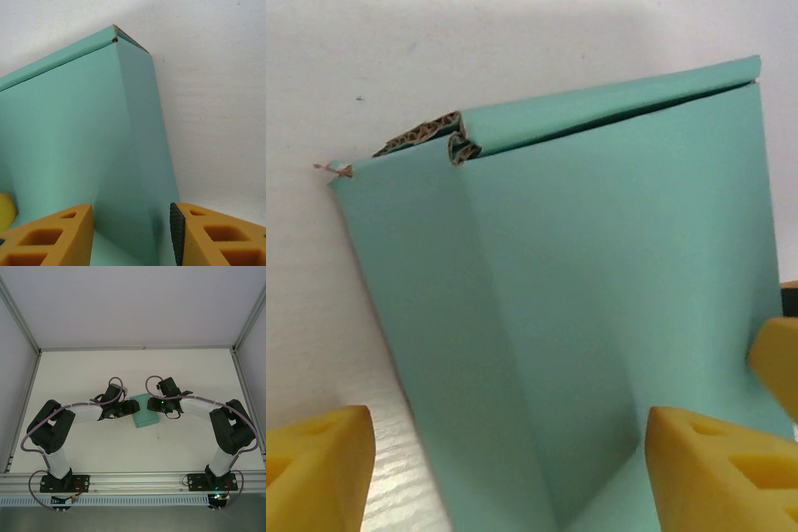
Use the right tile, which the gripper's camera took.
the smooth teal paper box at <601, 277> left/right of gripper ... right
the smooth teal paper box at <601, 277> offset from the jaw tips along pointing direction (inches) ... 0.4
